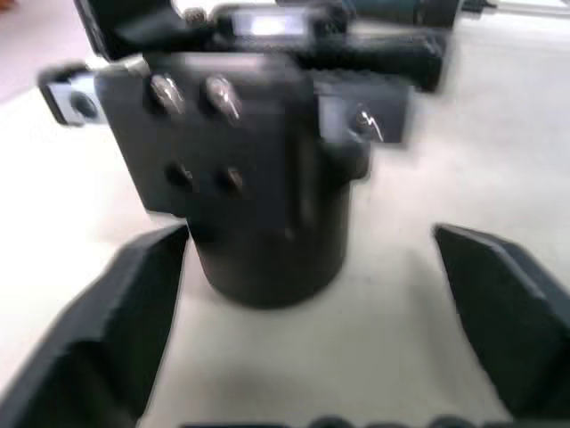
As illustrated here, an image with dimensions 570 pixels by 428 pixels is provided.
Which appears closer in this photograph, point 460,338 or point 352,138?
point 352,138

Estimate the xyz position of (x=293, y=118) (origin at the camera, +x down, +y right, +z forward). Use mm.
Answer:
(-16, 2, 60)

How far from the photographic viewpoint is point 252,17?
0.081 metres

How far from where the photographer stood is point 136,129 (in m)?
0.068

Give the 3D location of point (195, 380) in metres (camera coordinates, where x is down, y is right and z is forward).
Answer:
(0.040, -0.021, 0.084)

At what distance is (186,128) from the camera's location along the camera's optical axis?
65mm

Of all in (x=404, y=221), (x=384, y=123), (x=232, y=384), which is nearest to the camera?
(x=384, y=123)

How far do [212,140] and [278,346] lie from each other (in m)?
0.057

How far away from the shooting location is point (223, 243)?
84 mm

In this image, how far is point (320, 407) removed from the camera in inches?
3.13

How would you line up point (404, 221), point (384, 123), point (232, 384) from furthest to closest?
1. point (404, 221)
2. point (232, 384)
3. point (384, 123)

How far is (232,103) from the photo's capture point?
0.060 metres

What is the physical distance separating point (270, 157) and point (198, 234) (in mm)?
32

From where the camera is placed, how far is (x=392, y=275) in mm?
107

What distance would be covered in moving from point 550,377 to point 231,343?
2.72 inches

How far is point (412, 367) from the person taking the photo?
0.084m

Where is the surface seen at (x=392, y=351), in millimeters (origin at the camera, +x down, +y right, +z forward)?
(35, 28, 88)

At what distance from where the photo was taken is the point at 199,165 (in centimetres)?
6.8

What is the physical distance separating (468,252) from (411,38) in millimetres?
49

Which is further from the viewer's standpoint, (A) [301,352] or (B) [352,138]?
(A) [301,352]

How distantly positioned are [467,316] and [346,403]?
1.34 inches
